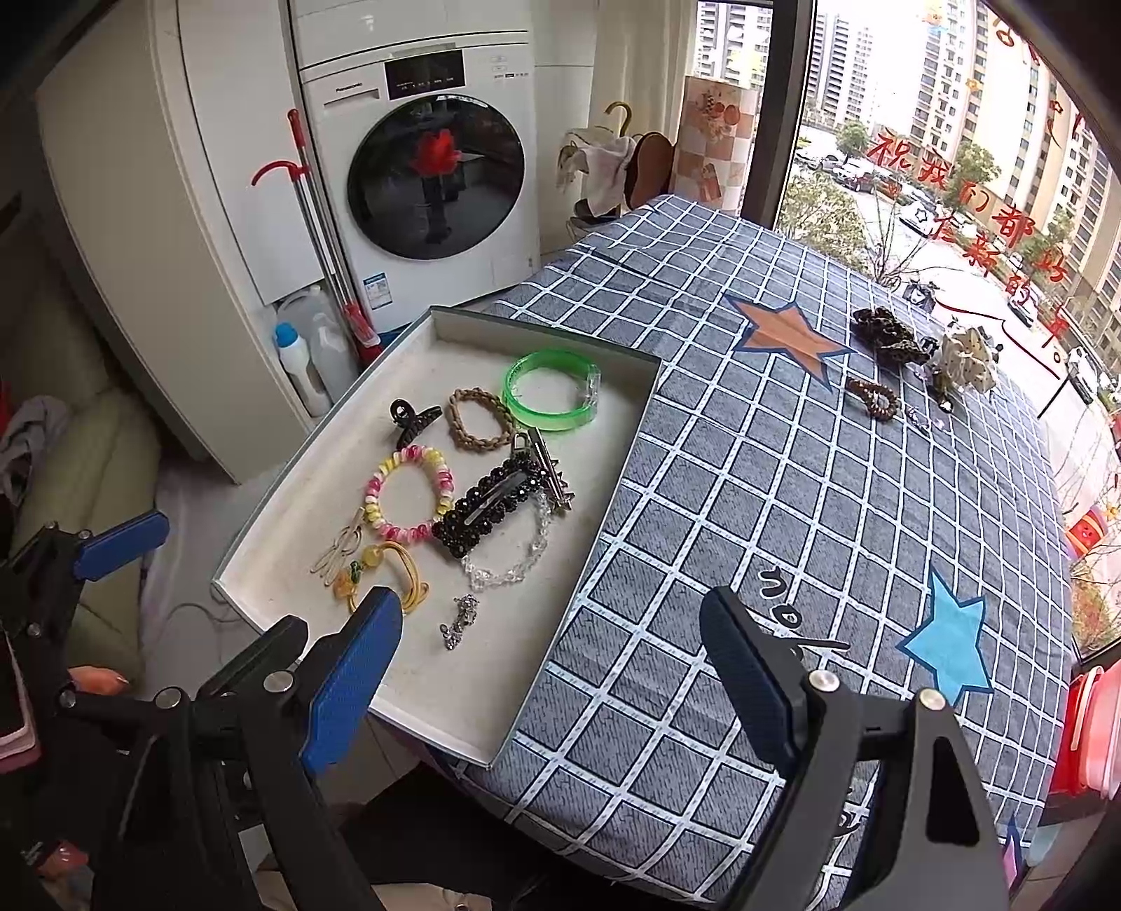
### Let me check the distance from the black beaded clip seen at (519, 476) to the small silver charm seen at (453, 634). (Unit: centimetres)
roughly 10.6 centimetres

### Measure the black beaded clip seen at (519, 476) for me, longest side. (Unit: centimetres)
roughly 7.9 centimetres

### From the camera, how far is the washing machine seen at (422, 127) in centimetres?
roughly 76.7 centimetres

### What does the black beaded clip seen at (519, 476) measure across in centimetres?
roughly 2.7 centimetres

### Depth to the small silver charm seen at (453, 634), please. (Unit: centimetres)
roughly 22.8 centimetres

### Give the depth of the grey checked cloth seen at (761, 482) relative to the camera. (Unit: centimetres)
roughly 28.6 centimetres

